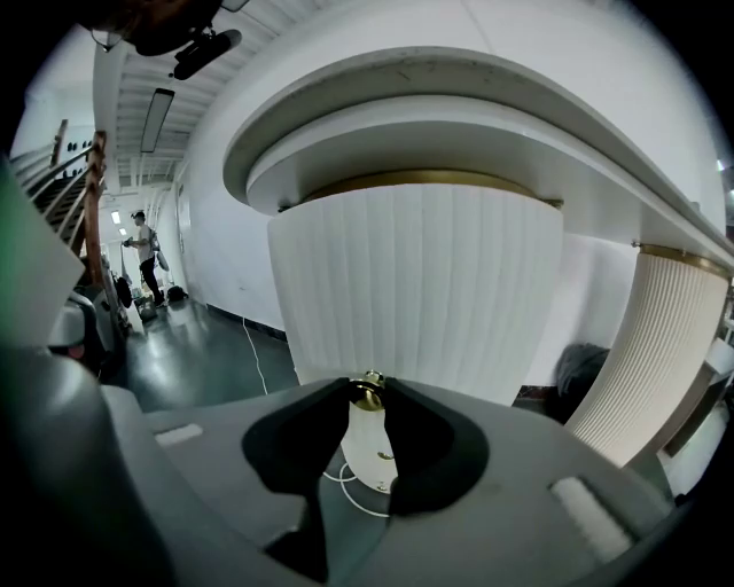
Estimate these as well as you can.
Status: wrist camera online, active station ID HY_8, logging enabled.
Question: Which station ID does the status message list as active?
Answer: The active station ID is HY_8.

Question: Estimate how far from the lens point (211, 302) is. Reply in plain English.
Answer: The distance from the camera to point (211, 302) is 177.8 cm.

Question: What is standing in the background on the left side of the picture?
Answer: A person

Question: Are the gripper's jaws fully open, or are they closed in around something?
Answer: The jaws are closed in around a small gold-coloured object.

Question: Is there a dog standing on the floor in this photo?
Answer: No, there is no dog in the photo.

Question: Which is further into the scene, point (241, 310) or point (249, 271)? Reply in plain English.
Answer: Of point (241, 310) and point (249, 271), the camera is farther from point (241, 310).

Question: Depth estimate for the small brass knob @ (367, 392), please. Reply in plain English.
Answer: The camera depth at the small brass knob @ (367, 392) is 9.9 cm.

